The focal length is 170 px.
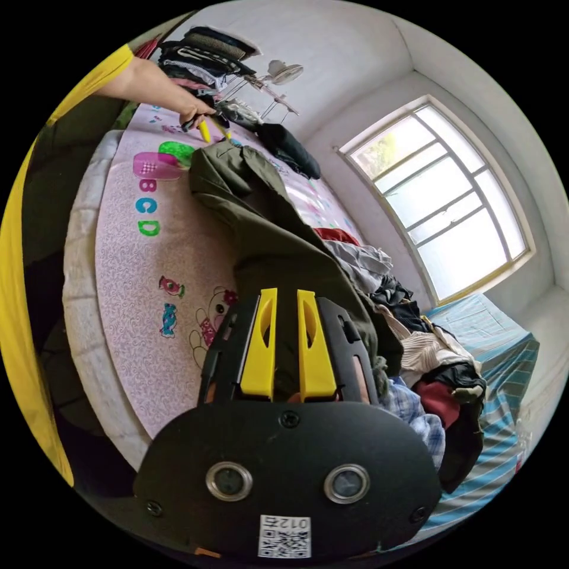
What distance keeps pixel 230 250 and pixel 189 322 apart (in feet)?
0.56

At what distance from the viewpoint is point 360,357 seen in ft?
0.23

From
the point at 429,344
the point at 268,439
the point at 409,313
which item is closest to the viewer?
the point at 268,439

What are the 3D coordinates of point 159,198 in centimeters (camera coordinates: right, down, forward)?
(-24.8, -18.1, 24.4)

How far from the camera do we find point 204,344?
22.0cm

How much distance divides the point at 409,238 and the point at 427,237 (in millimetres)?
284

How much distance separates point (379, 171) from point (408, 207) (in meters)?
0.64

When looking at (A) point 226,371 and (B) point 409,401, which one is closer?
(A) point 226,371

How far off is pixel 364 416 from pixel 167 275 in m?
0.28

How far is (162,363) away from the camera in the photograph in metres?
0.17

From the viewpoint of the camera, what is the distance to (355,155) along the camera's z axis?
1.83m

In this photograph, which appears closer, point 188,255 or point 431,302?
point 188,255

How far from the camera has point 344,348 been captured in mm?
73

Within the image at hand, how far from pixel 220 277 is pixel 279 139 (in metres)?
1.14

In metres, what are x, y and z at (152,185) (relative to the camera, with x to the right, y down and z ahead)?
(-0.274, -0.216, 0.237)

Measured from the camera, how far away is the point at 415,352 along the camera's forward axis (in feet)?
1.52

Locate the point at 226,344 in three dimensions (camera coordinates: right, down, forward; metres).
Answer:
(-0.028, 0.026, 0.075)

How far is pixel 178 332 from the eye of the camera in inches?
7.85

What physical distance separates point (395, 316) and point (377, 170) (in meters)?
2.24

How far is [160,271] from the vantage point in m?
0.21

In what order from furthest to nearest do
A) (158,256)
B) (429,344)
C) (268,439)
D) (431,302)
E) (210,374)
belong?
1. (431,302)
2. (429,344)
3. (158,256)
4. (210,374)
5. (268,439)

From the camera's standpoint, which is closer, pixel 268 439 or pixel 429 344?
pixel 268 439

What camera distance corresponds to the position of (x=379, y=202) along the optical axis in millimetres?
1732
